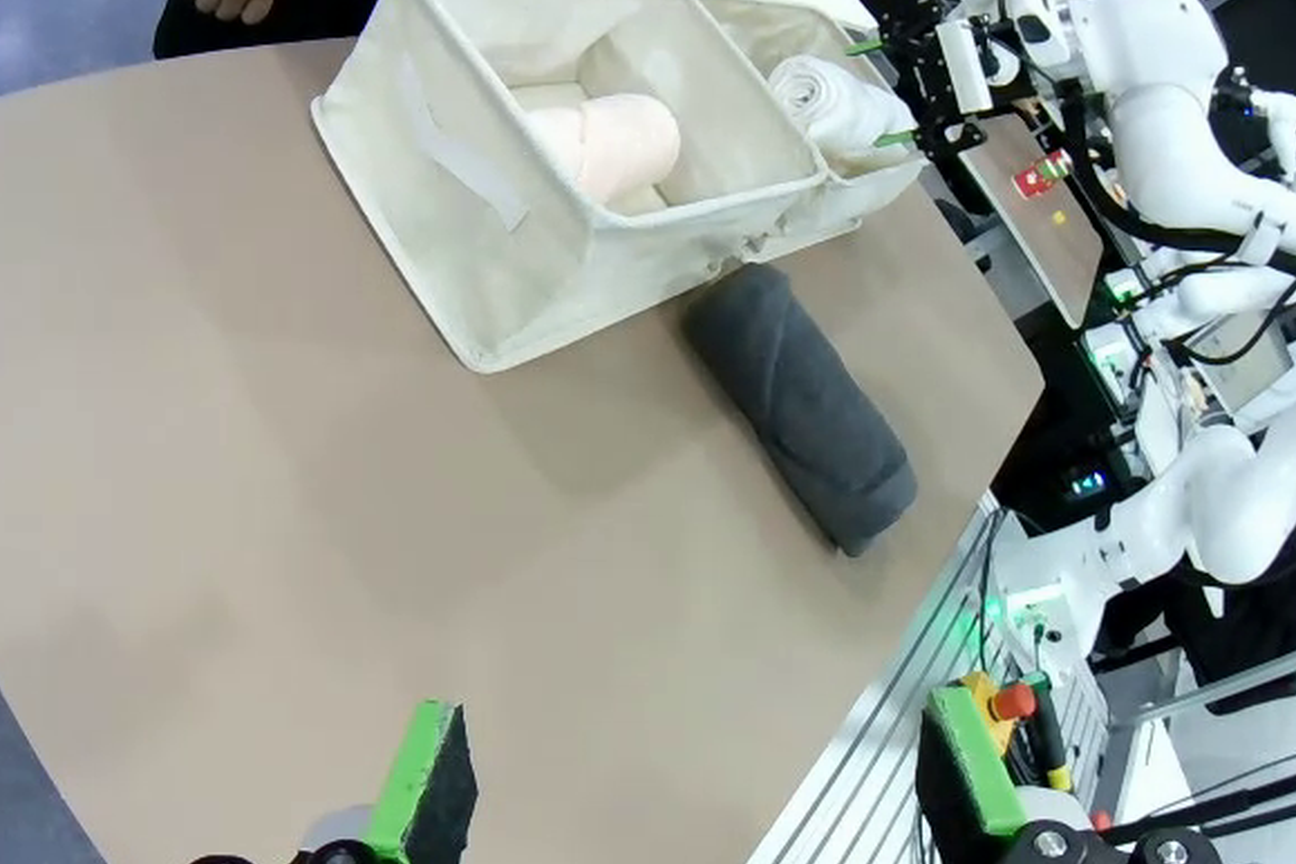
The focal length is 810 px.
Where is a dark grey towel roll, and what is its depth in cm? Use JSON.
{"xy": [836, 451], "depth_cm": 55.5}
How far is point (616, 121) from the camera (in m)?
0.505
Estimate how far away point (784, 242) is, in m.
0.702
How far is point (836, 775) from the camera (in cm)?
72.1
